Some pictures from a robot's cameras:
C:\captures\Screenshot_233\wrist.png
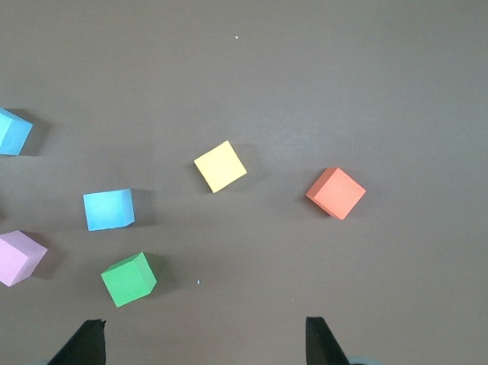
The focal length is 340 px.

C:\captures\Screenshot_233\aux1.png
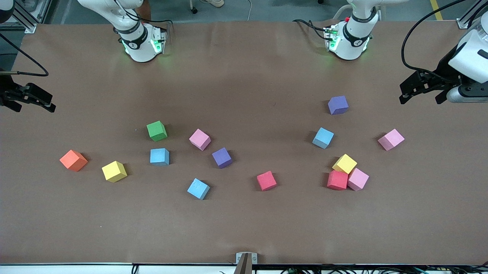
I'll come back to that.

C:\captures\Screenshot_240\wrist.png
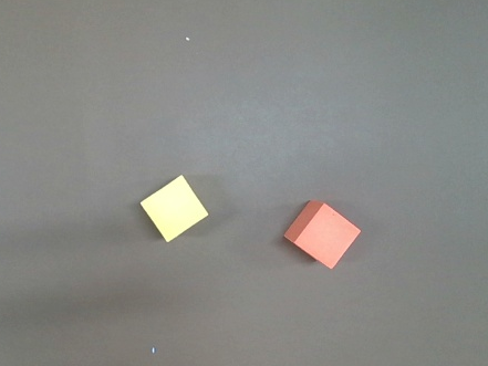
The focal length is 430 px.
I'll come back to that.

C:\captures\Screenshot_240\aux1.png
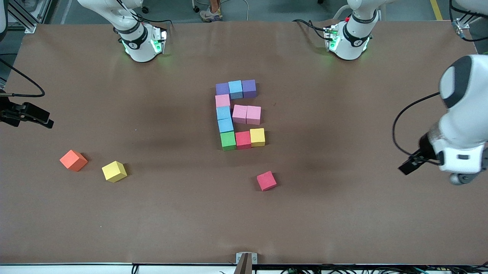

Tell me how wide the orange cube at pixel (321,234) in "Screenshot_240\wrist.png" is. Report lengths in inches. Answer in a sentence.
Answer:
The orange cube at pixel (321,234) in "Screenshot_240\wrist.png" has a width of 3.0 inches.
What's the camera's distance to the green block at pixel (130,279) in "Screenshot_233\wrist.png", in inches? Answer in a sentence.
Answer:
Along the camera's viewing axis, the green block at pixel (130,279) in "Screenshot_233\wrist.png" is 21.7 inches out.
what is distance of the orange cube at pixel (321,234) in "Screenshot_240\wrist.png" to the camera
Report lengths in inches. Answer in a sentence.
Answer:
The orange cube at pixel (321,234) in "Screenshot_240\wrist.png" has a depth from the camera of 21.2 inches.
